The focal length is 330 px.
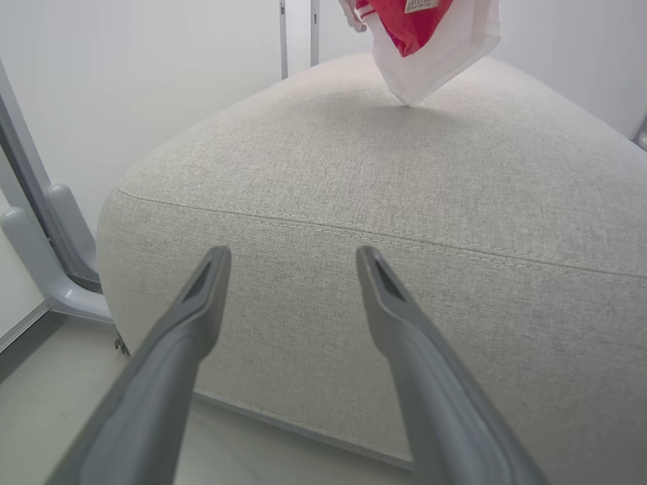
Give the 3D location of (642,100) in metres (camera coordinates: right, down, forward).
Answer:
(1.037, -0.462, 1.049)

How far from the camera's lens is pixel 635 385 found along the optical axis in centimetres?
19.8

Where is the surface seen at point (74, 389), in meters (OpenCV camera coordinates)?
(-0.374, 0.223, 0.467)

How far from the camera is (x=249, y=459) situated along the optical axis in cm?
40.9

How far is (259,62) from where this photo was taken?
110.9 cm

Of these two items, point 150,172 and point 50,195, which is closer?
point 150,172

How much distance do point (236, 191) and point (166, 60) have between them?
618mm

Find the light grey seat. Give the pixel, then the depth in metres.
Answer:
(411, 188), 0.241 metres

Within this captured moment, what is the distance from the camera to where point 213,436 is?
428mm

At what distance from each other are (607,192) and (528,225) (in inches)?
2.84

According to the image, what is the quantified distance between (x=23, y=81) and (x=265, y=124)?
386 millimetres

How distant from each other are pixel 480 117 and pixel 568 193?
0.436 ft

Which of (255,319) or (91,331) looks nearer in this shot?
(255,319)

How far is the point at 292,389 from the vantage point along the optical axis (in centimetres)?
29.0

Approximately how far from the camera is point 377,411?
0.894 feet

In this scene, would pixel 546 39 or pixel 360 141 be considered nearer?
pixel 360 141

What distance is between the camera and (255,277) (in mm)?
244

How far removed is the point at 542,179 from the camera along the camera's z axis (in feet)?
0.794
